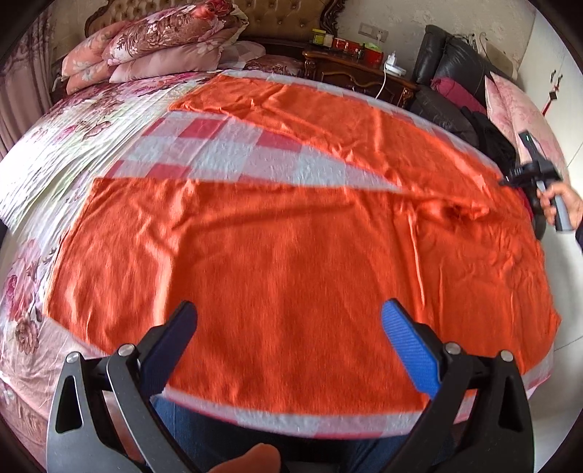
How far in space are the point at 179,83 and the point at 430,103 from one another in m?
1.047

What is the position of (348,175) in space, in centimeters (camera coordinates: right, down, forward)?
(7.0, -7.7, 26.3)

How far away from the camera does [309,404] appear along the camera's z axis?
131mm

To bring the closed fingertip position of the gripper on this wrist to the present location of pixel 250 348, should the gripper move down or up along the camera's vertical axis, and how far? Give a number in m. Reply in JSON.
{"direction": "down", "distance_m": 0.046}

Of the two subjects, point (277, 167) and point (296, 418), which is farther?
point (277, 167)

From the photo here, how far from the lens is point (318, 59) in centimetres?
82.0

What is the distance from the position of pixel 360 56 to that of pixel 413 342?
53.84 inches

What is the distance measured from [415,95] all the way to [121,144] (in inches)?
48.25

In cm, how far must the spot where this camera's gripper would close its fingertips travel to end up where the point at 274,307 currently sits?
4.3

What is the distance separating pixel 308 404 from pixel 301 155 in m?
0.268

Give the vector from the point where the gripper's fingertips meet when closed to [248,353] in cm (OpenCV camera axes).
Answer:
(-3.1, 4.9, 1.6)

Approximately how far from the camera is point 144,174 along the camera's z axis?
0.224 m

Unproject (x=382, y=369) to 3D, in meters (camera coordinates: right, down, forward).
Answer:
(0.073, 0.106, 0.149)

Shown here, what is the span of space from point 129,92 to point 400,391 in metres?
1.242

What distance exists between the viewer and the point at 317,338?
15.9 cm

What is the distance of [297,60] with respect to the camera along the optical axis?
103.7 centimetres

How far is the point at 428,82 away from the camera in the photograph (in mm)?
841

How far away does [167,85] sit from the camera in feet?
2.177

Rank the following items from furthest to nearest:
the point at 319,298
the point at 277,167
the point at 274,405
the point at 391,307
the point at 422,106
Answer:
the point at 422,106, the point at 277,167, the point at 319,298, the point at 274,405, the point at 391,307

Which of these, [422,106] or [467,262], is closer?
[467,262]

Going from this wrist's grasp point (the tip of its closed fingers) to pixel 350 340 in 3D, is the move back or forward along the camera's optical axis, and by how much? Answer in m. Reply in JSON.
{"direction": "forward", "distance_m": 0.029}

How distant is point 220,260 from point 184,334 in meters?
0.089

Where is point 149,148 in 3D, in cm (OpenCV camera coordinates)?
(-19.8, -12.6, 25.0)

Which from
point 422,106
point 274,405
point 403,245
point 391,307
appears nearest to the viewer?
point 391,307

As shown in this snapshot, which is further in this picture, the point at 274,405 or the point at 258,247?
the point at 258,247

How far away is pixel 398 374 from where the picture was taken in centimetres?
14.7

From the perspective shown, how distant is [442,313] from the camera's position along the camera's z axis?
177mm
